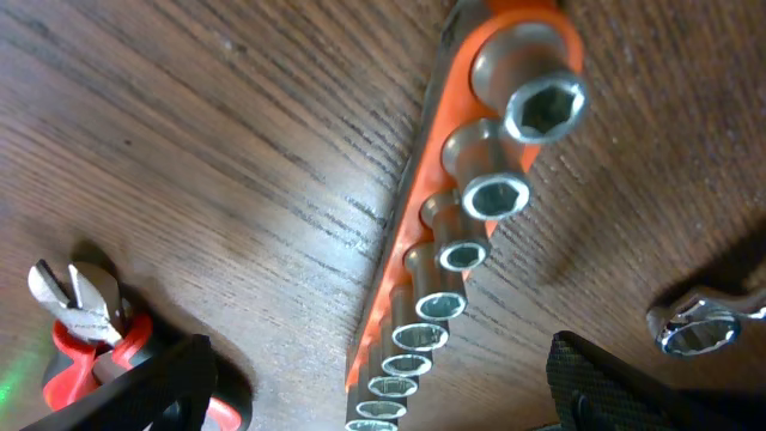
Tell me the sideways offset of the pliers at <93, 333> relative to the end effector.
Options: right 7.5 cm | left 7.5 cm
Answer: left 7.5 cm
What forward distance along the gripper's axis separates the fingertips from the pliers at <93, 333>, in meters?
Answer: 0.006 m.
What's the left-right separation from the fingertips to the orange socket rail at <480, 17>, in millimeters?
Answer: Right 12 mm.
